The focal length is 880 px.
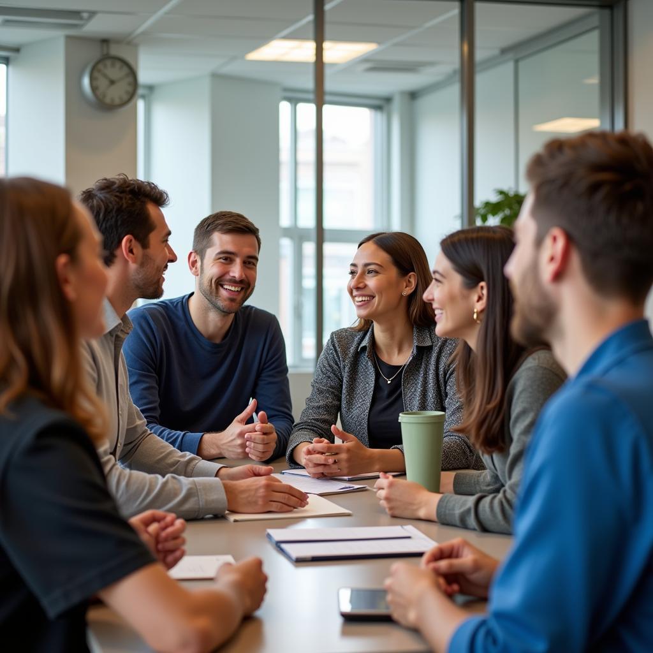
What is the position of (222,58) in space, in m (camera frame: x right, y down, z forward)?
(-0.71, -1.82, 5.96)

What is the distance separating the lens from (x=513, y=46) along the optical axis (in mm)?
5949

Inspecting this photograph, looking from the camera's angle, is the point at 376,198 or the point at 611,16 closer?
the point at 611,16

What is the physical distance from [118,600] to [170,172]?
582 centimetres

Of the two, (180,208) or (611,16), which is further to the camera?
(180,208)

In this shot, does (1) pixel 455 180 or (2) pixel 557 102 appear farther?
(1) pixel 455 180

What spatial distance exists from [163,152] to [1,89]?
48.6 inches

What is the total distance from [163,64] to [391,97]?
215cm

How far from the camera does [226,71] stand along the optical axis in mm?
6301

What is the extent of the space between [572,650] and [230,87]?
6034mm

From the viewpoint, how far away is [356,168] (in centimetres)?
755

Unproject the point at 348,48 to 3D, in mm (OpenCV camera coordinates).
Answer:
(146, -1851, 5828)

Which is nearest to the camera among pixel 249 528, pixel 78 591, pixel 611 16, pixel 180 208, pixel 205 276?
pixel 78 591

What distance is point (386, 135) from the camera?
7.49 meters

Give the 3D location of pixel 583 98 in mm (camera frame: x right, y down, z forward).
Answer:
(1576, -1400, 5383)

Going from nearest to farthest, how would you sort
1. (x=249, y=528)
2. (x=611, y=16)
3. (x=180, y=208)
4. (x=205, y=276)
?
(x=249, y=528), (x=205, y=276), (x=611, y=16), (x=180, y=208)

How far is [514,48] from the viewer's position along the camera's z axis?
234 inches

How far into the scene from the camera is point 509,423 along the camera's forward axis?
1.71 metres

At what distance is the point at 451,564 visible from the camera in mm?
1271

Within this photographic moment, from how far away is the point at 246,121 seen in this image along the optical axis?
657 centimetres

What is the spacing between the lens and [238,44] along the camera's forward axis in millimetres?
5680

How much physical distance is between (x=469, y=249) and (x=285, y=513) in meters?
0.70

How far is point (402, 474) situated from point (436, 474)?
0.34m
